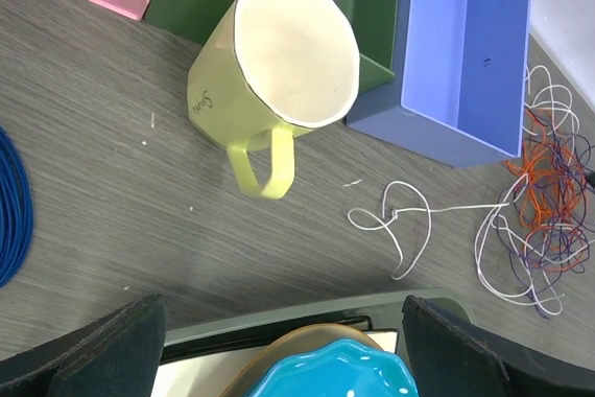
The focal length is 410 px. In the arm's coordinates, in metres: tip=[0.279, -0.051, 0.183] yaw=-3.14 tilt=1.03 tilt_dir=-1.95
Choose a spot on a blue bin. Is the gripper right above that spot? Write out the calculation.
Blue bin: pixel (451, 107)
Spot straight below the gripper: (161, 286)
Error right in the picture ≈ 0.315 m
Error up in the picture ≈ 0.195 m
Picture right, in the arm's axes = (cos(yaw), sin(yaw)) = (cos(-3.14), sin(-3.14)) = (-1.000, -0.002)
Picture up, in the arm's axes = (-sin(yaw), cos(yaw)) = (0.002, -1.000)
Move = error right · picture right + error up · picture up = 0.315 · (-1.000, -0.002) + 0.195 · (0.002, -1.000) = (-0.315, -0.196) m
Goal = tip + move = (0.279, -0.051) + (-0.315, -0.196) = (-0.036, -0.247) m
Length of the move = √((-0.315)² + (-0.196)²) = 0.371 m
Lined up (within 0.02 m)? 0.371 ≥ 0.02, so no
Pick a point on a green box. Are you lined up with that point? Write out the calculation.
Green box: pixel (191, 20)
Spot straight below the gripper: (161, 286)
Error right in the picture ≈ 0.010 m
Error up in the picture ≈ 0.183 m
Picture right, in the arm's axes = (cos(yaw), sin(yaw)) = (cos(-3.14), sin(-3.14)) = (-1.000, -0.002)
Picture up, in the arm's axes = (-sin(yaw), cos(yaw)) = (0.002, -1.000)
Move = error right · picture right + error up · picture up = 0.010 · (-1.000, -0.002) + 0.183 · (0.002, -1.000) = (-0.010, -0.183) m
Goal = tip + move = (0.279, -0.051) + (-0.010, -0.183) = (0.269, -0.234) m
Length of the move = √((-0.010)² + (-0.183)²) = 0.183 m
Lined up (within 0.02 m)? 0.183 ≥ 0.02, so no
